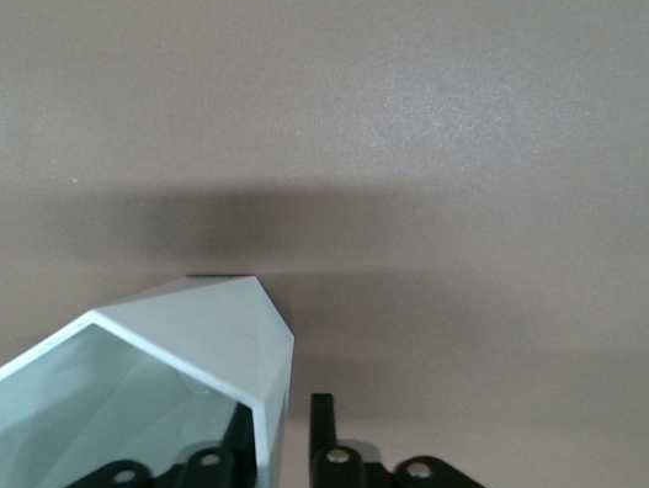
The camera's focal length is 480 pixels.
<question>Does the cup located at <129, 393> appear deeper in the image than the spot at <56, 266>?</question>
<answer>Nope</answer>
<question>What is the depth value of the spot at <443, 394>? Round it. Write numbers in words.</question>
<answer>Twenty-one centimetres</answer>
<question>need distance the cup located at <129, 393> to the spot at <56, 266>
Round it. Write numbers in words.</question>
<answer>Seven centimetres</answer>
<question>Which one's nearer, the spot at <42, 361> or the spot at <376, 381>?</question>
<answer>The spot at <42, 361></answer>
